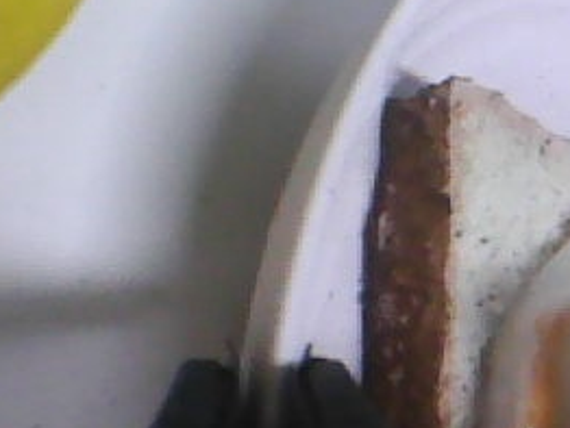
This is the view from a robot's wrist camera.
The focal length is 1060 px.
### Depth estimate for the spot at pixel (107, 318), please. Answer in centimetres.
14.9 centimetres

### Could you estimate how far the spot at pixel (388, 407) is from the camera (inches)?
5.9 inches

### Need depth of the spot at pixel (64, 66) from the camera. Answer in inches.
5.9 inches

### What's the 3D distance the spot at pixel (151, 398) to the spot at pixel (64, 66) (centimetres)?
4.9 centimetres

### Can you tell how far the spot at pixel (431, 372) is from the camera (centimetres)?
14.5 centimetres

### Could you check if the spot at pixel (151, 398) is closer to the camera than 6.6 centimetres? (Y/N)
N

